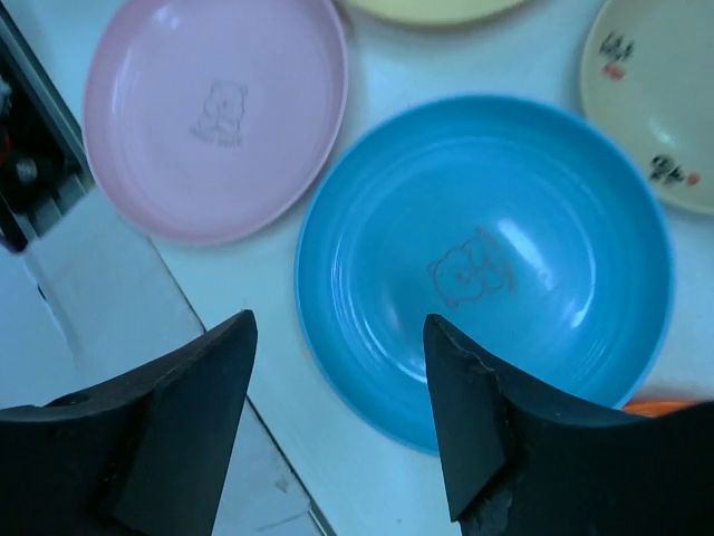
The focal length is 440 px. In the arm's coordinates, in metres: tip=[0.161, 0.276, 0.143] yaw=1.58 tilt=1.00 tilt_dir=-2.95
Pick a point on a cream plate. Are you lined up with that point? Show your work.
Cream plate: pixel (648, 61)
Where the gripper would land if it went straight down: (401, 318)
Error right in the picture ≈ 0.137 m
Error up in the picture ≈ 0.141 m
Picture right, in the arm's axes = (cos(yaw), sin(yaw)) = (cos(1.58), sin(1.58)) = (-0.009, 1.000)
Picture up, in the arm's axes = (-sin(yaw), cos(yaw)) = (-1.000, -0.009)
Move = error right × picture right + error up × picture up = 0.137 × (-0.009, 1.000) + 0.141 × (-1.000, -0.009) = (-0.142, 0.136) m
Goal = tip + move = (0.161, 0.276) + (-0.142, 0.136) = (0.019, 0.412) m
Distance to move = √((-0.142)² + 0.136²) = 0.197 m
Lined up (within 0.02 m)? 0.197 ≥ 0.02, so no
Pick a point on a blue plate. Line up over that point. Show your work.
Blue plate: pixel (489, 212)
Where the gripper would land if it went straight down: (401, 318)
Error right in the picture ≈ 0.053 m
Error up in the picture ≈ 0.063 m
Picture right, in the arm's axes = (cos(yaw), sin(yaw)) = (cos(1.58), sin(1.58)) = (-0.009, 1.000)
Picture up, in the arm's axes = (-sin(yaw), cos(yaw)) = (-1.000, -0.009)
Move = error right × picture right + error up × picture up = 0.053 × (-0.009, 1.000) + 0.063 × (-1.000, -0.009) = (-0.063, 0.052) m
Goal = tip + move = (0.161, 0.276) + (-0.063, 0.052) = (0.098, 0.328) m
Distance to move = √((-0.063)² + 0.052²) = 0.082 m
Already lined up (within 0.02 m)? 0.082 ≥ 0.02, so no
